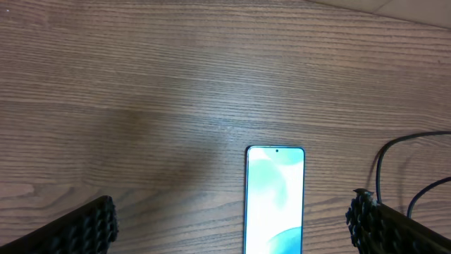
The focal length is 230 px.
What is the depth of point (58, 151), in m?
0.248
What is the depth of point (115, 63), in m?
0.257
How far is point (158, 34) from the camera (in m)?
0.265
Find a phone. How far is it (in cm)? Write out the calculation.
Pixel: (275, 162)
Edges: (245, 199), (302, 201)
Size in pixels = sqrt((302 - 245)^2 + (201 - 199)^2) = 57 px
True size ≈ 7.4 cm
Distance = focal length * true size / size in pixels = 230 * 7.4 / 57 = 29.9 cm
